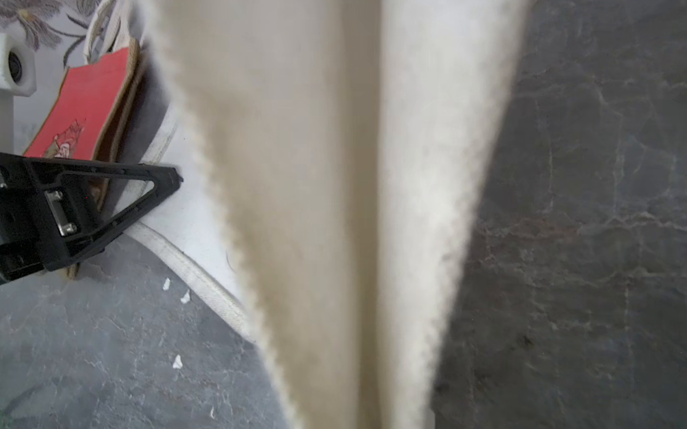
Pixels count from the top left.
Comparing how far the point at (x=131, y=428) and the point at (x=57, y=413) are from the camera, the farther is the point at (x=57, y=413).
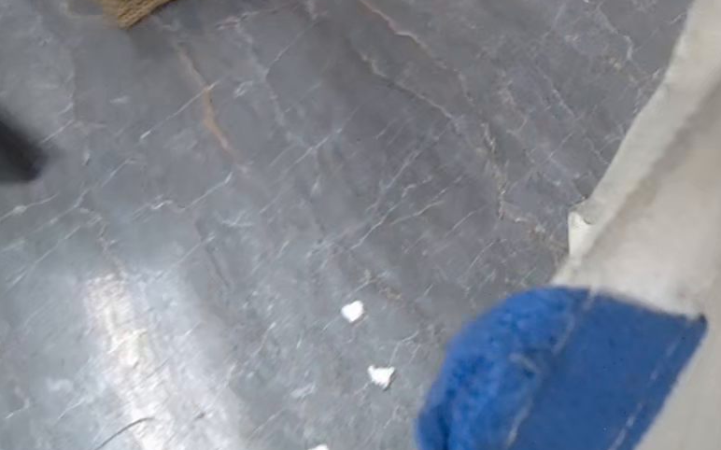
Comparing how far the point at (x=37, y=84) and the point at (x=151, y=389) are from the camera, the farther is the point at (x=37, y=84).
